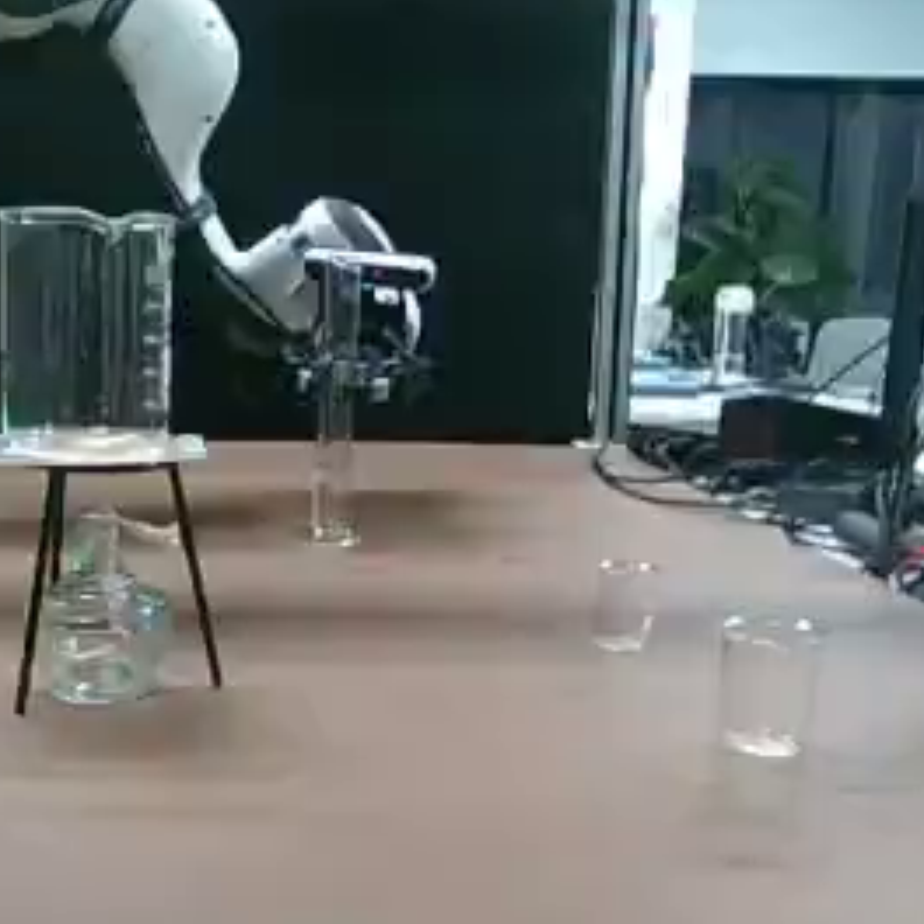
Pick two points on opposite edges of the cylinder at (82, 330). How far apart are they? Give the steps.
Physical size ~ 8.6 cm
Opposite edges: (1, 330), (169, 330)
Size in the image = 169 - 1 = 168 px
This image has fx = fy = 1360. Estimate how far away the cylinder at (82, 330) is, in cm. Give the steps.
Distance from the camera = focal length * physical size / size in the image = 1360 * 8.6 / 168 = 69.6 cm
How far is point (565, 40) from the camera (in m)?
1.72
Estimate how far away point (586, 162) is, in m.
1.76
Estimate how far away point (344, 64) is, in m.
1.74
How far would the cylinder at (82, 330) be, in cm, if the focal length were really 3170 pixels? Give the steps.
Distance from the camera = focal length * physical size / size in the image = 3170 * 8.6 / 168 = 162.3 cm
